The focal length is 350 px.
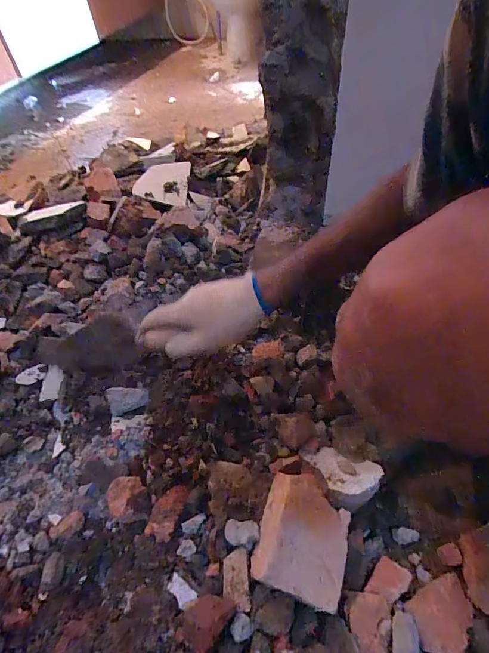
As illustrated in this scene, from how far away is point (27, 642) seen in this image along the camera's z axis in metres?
0.36

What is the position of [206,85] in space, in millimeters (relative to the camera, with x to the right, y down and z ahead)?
(-158, -991, 1418)

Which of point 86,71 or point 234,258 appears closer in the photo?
point 234,258

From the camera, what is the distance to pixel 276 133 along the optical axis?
602 millimetres

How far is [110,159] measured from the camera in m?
0.86

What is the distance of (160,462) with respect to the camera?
1.543ft

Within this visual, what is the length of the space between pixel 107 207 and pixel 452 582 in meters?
0.82

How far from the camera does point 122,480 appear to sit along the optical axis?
452 millimetres

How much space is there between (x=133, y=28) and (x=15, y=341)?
1.68 meters

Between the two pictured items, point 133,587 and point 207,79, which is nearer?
point 133,587

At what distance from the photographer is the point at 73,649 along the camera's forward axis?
0.36 m

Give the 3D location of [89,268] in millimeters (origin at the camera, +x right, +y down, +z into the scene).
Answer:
(-284, -105, 631)

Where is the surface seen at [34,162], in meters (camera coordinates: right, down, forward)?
(-0.689, -0.538, 1.131)

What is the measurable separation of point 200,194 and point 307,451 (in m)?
0.66

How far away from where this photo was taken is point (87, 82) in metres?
1.44

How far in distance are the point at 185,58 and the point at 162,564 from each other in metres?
1.83

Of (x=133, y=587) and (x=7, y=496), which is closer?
(x=133, y=587)

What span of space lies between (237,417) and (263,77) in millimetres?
505

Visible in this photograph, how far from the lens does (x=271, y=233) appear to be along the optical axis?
0.67 meters

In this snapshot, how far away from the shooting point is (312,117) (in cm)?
58.3

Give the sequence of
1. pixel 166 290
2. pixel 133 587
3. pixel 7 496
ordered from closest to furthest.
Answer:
1. pixel 133 587
2. pixel 7 496
3. pixel 166 290

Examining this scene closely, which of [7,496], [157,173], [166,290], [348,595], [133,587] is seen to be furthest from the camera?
[157,173]

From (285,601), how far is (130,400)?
1.077ft
